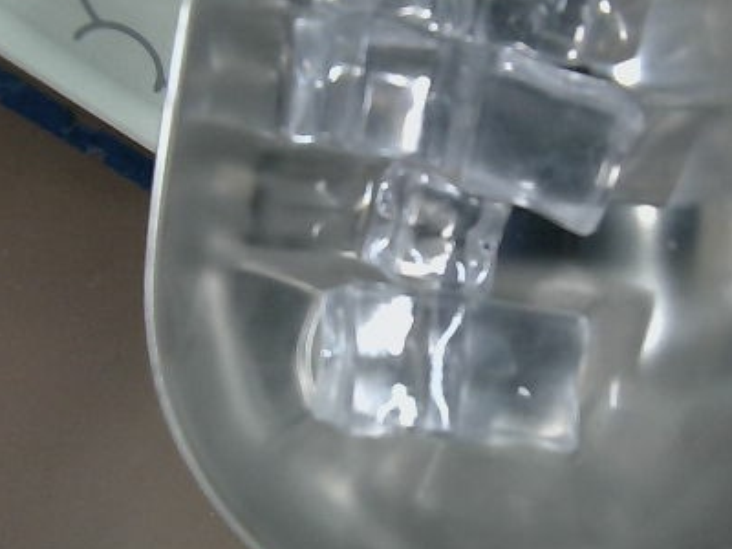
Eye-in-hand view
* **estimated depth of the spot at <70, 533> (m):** 0.328
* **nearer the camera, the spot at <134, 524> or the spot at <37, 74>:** spot at <37, 74>
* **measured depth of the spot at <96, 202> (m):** 0.285
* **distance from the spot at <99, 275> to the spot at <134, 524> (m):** 0.103
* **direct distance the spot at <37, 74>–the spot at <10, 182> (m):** 0.039
